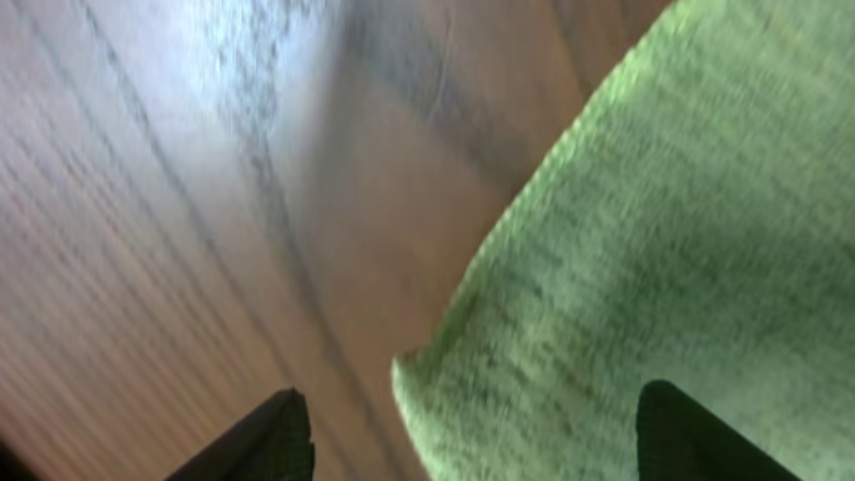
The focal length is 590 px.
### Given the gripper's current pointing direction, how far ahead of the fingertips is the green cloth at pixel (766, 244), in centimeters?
1.9cm

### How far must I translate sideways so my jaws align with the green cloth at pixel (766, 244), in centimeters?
right by 5.3cm

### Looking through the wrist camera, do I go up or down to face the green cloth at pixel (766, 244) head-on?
up

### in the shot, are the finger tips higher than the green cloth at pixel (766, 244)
no

